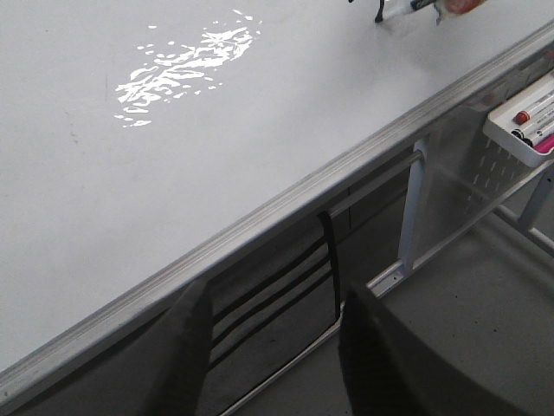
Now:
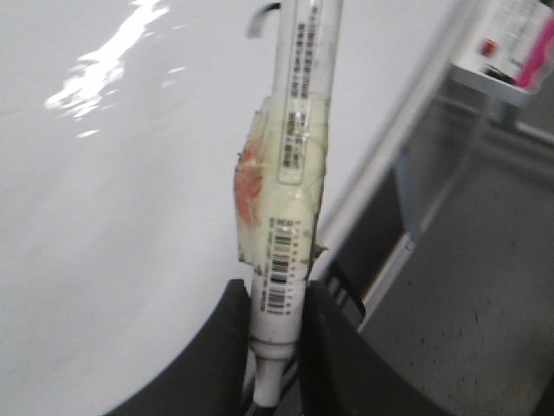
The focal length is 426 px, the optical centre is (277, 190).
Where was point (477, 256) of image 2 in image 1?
[455, 335]
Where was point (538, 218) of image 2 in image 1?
[524, 321]
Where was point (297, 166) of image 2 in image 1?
out of view
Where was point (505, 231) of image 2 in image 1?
[489, 322]
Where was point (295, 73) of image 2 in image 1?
out of view
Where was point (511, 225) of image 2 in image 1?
[496, 318]
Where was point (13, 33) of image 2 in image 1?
out of view
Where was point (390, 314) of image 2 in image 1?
hidden
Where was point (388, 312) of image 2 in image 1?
hidden
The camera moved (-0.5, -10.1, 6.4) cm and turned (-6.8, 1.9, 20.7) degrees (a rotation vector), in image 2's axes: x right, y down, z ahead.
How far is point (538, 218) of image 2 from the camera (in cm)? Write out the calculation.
Same point in image 1: (524, 321)
Lens distortion: small
With the camera's turn undone = (524, 321) rotated by (6.8, -1.9, -20.7) degrees = (522, 178)
Parallax in y = 178 - 218 = -40 px
Pixels from centre = 178 - 190 = -12 px
Depth = (focal length * move down - pixels from centre * move ahead) / parallax = (426 * (-10.1) - (-12) * 6.4) / (-40) = (-4302.6 - (-76.8)) / (-40) = -4225.8 / (-40) = 105.6 cm
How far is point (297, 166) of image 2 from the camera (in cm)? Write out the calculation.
Same point in image 1: out of view, so can't triangulate
Depth ~ 9.2 cm
